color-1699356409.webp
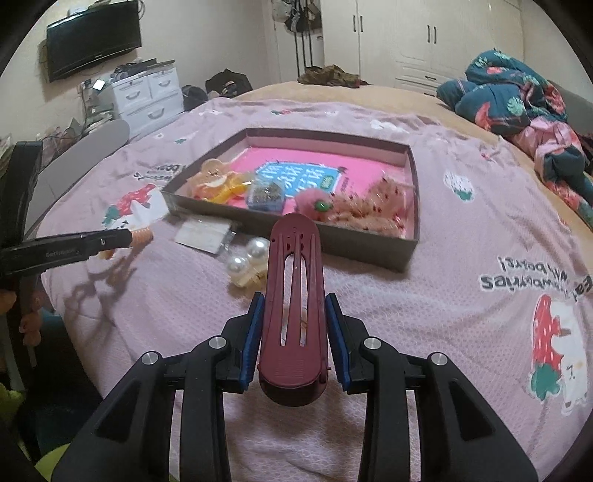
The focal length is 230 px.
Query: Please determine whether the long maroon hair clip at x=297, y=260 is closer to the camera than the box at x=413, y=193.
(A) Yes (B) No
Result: (A)
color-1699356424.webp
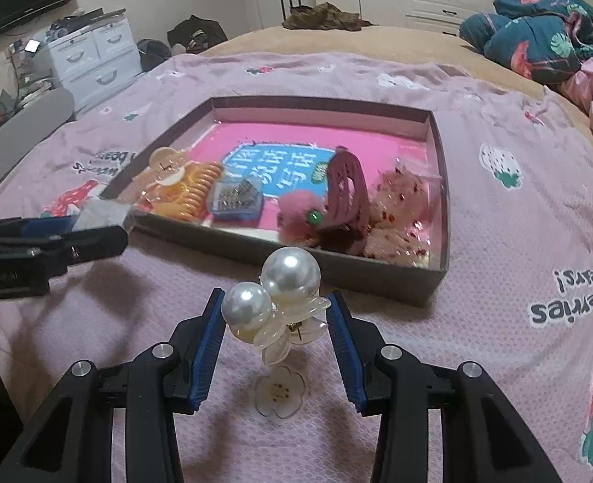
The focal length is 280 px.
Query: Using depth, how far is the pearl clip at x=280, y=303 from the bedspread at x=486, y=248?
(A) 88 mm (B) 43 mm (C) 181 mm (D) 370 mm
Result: (C)
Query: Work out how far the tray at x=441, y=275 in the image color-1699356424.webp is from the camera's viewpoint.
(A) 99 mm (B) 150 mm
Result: (B)
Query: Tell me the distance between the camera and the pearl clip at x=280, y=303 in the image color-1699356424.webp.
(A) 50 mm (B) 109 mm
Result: (B)
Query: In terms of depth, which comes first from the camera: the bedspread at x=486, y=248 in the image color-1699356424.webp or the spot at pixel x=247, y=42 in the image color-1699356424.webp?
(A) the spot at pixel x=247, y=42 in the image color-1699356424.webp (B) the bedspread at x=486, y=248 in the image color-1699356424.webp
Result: (B)
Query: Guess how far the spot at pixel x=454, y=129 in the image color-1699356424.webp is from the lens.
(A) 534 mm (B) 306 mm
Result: (B)
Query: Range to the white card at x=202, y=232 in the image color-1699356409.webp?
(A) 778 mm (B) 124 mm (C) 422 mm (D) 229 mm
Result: (D)
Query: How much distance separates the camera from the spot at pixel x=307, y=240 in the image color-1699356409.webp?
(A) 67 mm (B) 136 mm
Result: (B)
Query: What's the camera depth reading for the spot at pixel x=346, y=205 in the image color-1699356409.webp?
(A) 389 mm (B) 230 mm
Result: (B)
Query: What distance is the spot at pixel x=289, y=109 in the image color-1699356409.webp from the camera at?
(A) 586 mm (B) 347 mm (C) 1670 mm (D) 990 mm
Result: (A)
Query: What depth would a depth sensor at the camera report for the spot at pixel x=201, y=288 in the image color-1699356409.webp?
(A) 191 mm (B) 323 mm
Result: (A)
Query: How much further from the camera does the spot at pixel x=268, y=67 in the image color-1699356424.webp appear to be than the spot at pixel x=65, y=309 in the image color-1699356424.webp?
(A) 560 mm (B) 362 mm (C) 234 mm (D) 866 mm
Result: (B)
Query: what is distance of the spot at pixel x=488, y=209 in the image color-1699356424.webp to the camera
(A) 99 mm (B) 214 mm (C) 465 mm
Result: (B)
